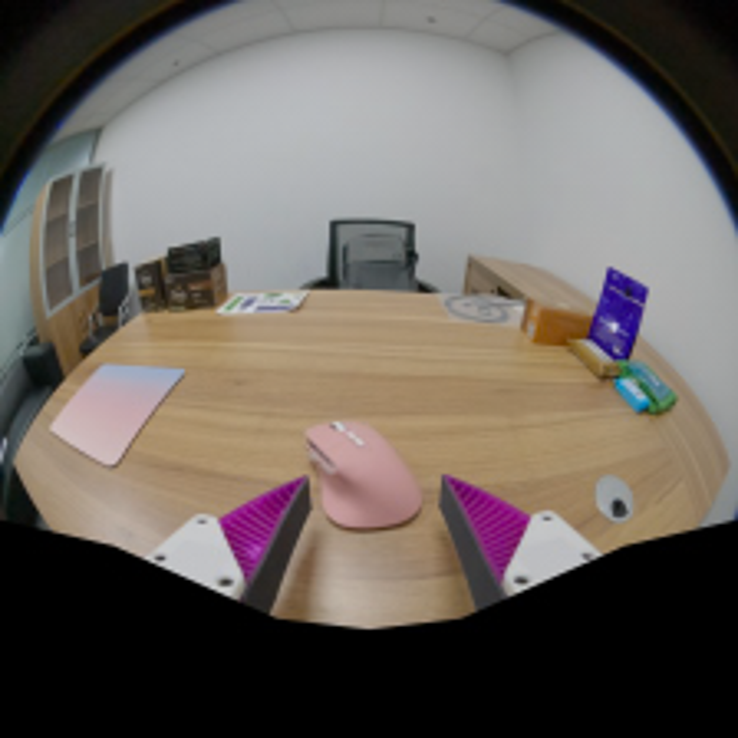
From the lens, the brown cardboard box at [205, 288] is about 59.3cm away.
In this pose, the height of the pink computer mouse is 3.7cm.
